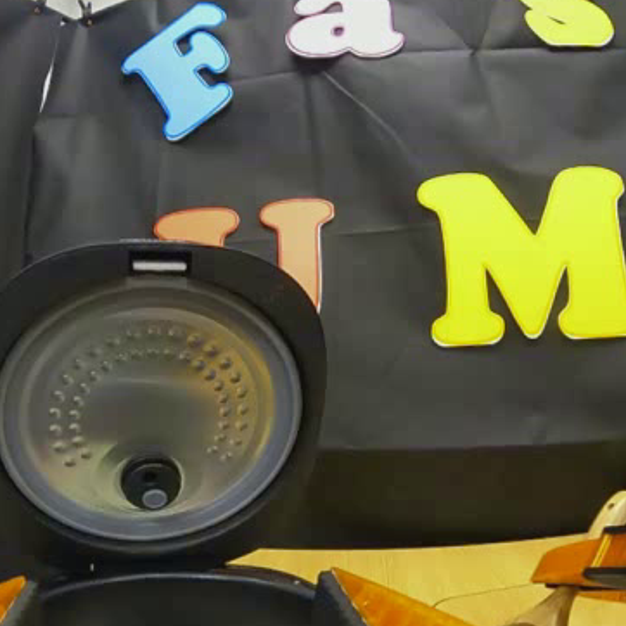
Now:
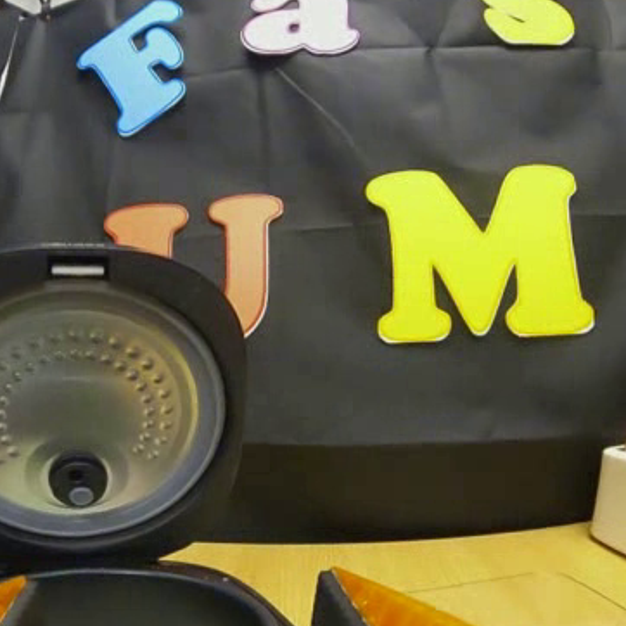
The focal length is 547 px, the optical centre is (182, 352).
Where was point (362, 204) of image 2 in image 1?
[414, 207]
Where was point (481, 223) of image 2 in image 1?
[532, 226]
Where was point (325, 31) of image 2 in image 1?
[370, 35]
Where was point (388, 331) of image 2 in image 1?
[442, 334]
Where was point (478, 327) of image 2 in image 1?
[531, 330]
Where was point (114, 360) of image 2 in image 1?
[192, 359]
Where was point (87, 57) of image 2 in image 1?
[131, 62]
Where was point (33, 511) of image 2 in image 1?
[103, 514]
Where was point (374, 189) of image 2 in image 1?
[425, 192]
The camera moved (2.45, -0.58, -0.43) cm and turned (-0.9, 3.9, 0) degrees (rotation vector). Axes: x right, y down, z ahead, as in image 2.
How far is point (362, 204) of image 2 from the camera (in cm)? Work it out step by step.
Same point in image 1: (414, 207)
Lens distortion: too large to triangulate
Estimated depth ≈ 74.1 cm
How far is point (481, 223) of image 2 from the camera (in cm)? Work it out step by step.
Same point in image 1: (532, 226)
Lens distortion: too large to triangulate
Estimated depth ≈ 65.9 cm
